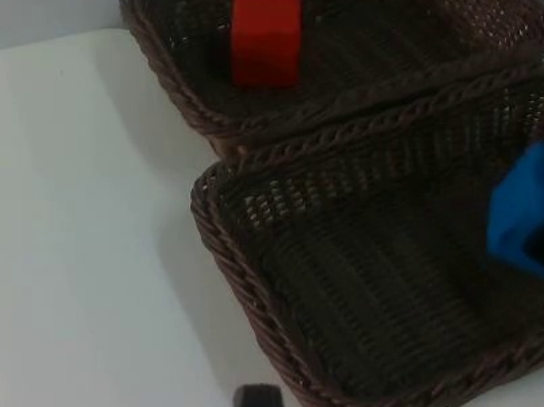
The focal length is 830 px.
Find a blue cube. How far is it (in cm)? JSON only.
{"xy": [539, 224], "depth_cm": 44.5}
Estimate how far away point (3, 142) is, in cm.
61.4
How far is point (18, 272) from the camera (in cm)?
53.5
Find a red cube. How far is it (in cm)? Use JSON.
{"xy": [266, 38], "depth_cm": 58.5}
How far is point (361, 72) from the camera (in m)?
0.638
